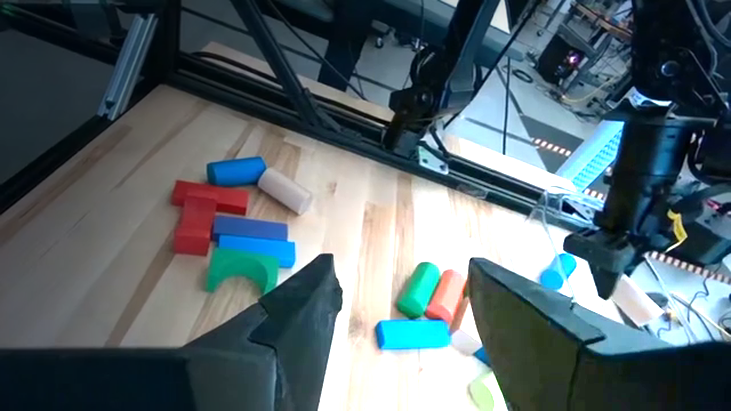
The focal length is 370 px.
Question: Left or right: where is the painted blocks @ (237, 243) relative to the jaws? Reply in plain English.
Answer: My answer: left.

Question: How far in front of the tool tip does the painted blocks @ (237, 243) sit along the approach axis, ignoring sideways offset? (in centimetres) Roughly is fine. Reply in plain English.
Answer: That'd be 23 cm.

